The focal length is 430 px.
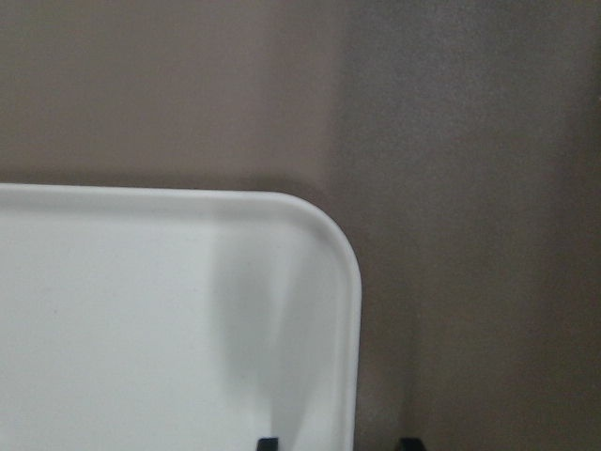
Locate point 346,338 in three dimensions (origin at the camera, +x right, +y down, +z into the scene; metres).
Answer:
(0.017, 0.042, 0.159)

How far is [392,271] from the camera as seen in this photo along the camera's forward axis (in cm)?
16.0

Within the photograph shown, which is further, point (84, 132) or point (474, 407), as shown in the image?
point (84, 132)

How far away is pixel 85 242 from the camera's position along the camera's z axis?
18.6cm

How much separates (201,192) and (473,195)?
10.3 cm

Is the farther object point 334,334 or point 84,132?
point 84,132

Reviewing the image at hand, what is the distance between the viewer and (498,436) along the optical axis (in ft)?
0.494

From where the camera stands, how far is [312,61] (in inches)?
6.71

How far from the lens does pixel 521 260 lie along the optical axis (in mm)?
152

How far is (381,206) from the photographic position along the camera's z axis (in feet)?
0.532

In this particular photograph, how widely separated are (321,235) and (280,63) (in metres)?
0.071

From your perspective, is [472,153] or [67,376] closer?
[472,153]

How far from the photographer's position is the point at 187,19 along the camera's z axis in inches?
7.18

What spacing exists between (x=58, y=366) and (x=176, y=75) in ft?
0.439

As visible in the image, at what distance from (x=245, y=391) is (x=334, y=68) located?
13.0 centimetres

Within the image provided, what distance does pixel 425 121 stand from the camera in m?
0.160

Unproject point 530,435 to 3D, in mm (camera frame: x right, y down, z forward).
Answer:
(78, 73, 148)

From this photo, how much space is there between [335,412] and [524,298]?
0.259ft

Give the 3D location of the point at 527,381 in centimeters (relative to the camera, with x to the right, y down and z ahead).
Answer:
(7.8, 5.4, 14.9)

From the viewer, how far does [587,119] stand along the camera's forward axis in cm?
14.9

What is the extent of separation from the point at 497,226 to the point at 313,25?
0.104 metres
